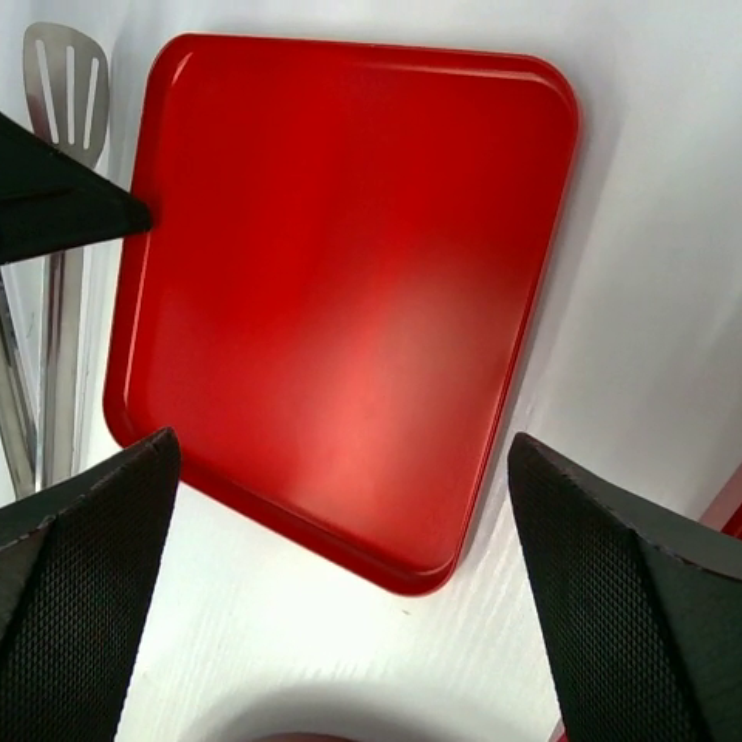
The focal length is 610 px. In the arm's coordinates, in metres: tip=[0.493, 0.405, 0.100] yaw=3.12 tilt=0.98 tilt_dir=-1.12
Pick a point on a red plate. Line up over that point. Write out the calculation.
Red plate: at (328, 289)
Going straight down, the gripper lands at: (465, 414)
Offset right in the image ≈ -0.057 m
Offset up in the image ≈ 0.046 m
Image right, in the arm's axes = (cos(yaw), sin(yaw)) = (cos(3.12), sin(3.12)) = (-1.000, 0.022)
Image up, in the arm's axes = (-sin(yaw), cos(yaw)) = (-0.022, -1.000)
Move = offset right × image right + offset up × image up = -0.057 × (-1.000, 0.022) + 0.046 × (-0.022, -1.000) = (0.056, -0.047) m
Target = tip + move = (0.493, 0.405) + (0.056, -0.047) = (0.549, 0.358) m
Distance to move = √(0.056² + (-0.047)²) = 0.073 m
Lined up before the move (within 0.02 m)? 0.073 ≥ 0.02, so no
